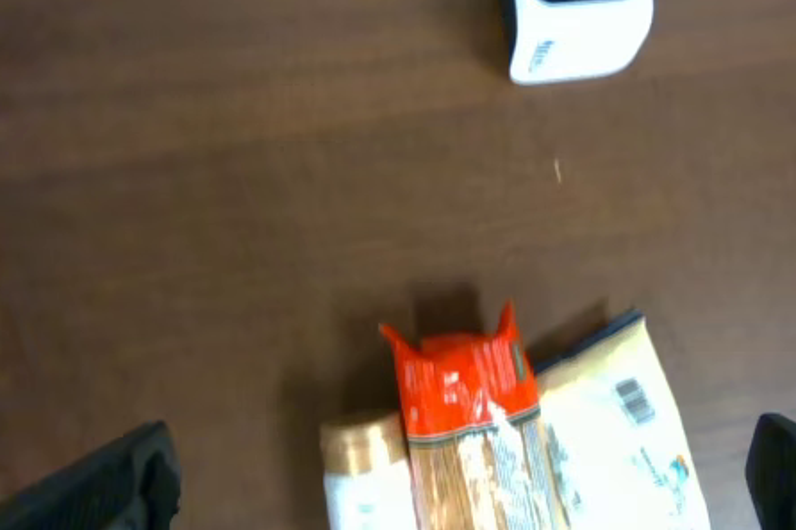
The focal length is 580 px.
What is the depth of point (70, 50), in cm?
37.4
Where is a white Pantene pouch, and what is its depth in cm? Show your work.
Pixel: (611, 414)
Edges: (553, 470), (684, 435)
Size in pixels = √((684 - 553)² + (470 - 435)²) = 136 px
Physical size ≈ 8.0 cm
Depth = focal length · physical size / size in pixels = 580 · 8.0 / 136 = 34.1 cm
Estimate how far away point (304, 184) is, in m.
0.38
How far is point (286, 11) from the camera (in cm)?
39.6
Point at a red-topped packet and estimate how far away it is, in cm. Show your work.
Pixel: (491, 520)
Edges: (410, 456), (543, 429)
Size in pixels = √((543 - 410)² + (456 - 429)²) = 136 px
Physical size ≈ 8.0 cm
Depth = focal length · physical size / size in pixels = 580 · 8.0 / 136 = 34.1 cm
